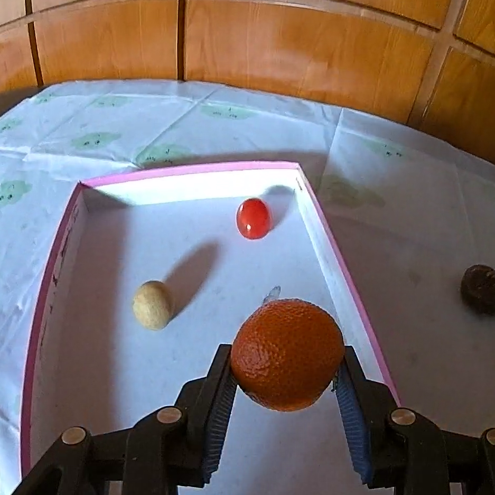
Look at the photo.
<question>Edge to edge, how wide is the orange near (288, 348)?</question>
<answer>3.4 centimetres</answer>
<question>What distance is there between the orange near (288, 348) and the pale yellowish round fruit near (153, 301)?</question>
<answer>10.5 centimetres</answer>
